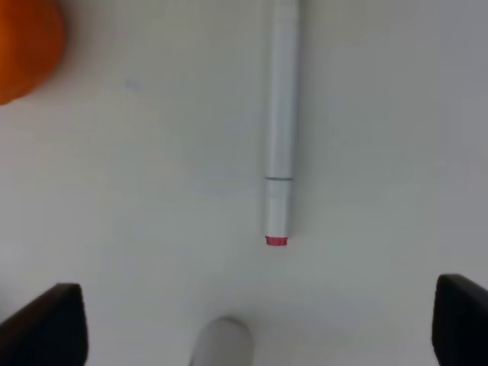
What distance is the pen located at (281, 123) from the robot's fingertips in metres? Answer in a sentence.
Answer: From the fingertips, the distance to the pen located at (281, 123) comes to 0.145 m.
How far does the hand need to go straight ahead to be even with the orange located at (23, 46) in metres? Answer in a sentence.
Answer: In the gripper's forward direction, the gap from the tips to the orange located at (23, 46) measures 0.118 m.
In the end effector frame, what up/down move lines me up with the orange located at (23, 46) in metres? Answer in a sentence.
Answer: On the wrist cam picture, the orange located at (23, 46) is away from where the fingers aim, vertically, by 0.050 m up.
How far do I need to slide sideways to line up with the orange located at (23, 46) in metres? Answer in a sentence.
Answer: The left/right gap between the gripper fingers and the orange located at (23, 46) measures 0.097 m left.
